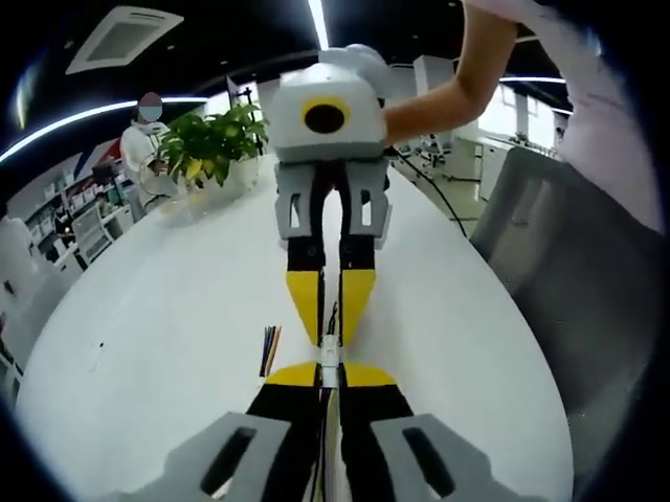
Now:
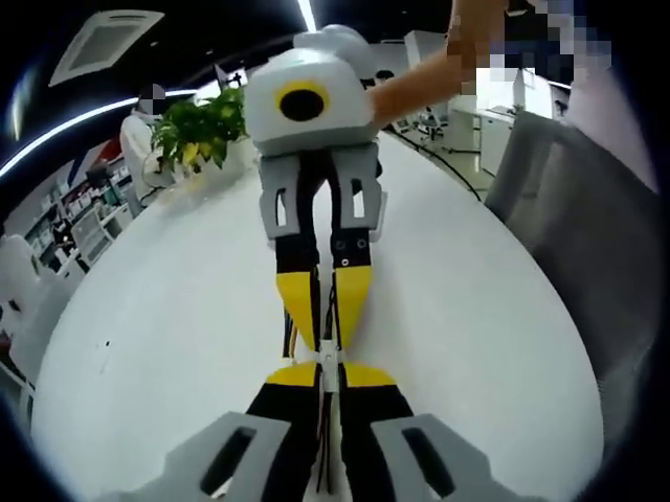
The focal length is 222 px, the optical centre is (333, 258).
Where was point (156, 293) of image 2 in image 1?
[151, 301]
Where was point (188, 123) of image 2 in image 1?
[194, 139]
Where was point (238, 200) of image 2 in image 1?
[238, 216]
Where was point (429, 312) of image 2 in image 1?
[399, 343]
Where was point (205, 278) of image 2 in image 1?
[198, 294]
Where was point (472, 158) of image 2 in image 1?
[472, 186]
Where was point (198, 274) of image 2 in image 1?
[192, 289]
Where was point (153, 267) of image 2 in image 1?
[150, 275]
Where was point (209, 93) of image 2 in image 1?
[219, 106]
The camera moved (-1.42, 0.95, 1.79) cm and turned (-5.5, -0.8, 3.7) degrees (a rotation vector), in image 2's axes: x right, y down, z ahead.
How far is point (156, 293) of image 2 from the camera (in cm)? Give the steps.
In image 1: (151, 301)
Lens distortion: too large to triangulate
Depth ≈ 25.3 cm
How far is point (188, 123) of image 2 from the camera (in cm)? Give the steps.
In image 1: (194, 139)
Lens distortion: too large to triangulate
Depth ≈ 41.1 cm
